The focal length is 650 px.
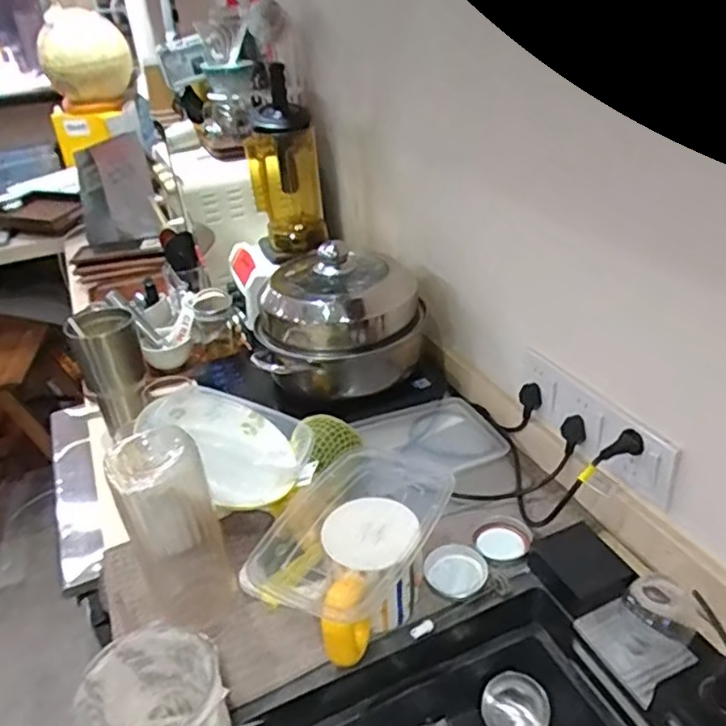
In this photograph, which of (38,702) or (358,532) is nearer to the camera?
(358,532)

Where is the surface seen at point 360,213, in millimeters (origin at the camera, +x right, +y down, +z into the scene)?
(-5, -280, 1213)

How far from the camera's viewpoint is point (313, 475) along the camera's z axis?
74.6 cm

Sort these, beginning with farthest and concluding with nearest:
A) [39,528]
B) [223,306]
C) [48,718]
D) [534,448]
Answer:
[39,528]
[48,718]
[223,306]
[534,448]

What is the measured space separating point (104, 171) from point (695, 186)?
1.32 metres

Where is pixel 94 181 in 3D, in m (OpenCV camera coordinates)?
(-0.665, -0.449, 1.597)

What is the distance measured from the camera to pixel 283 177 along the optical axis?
1.10 m

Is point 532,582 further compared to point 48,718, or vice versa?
point 48,718

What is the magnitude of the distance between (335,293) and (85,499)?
47.2 cm

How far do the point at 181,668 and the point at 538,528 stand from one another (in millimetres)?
452

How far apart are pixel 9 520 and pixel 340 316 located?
1704mm

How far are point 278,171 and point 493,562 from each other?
0.72 meters

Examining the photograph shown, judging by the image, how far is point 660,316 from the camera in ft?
2.86

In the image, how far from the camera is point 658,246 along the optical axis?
86.3cm

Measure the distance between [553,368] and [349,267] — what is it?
12.80 inches

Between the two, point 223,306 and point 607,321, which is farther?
point 223,306

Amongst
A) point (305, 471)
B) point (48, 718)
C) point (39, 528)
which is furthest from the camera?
point (39, 528)

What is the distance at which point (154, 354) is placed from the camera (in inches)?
41.96

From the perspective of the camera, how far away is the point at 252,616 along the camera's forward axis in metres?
0.67

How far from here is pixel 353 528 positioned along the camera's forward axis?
642 mm

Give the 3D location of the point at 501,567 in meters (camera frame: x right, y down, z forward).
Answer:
(0.153, 0.225, 0.712)

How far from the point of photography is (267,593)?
2.223ft

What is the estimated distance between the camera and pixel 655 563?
684mm
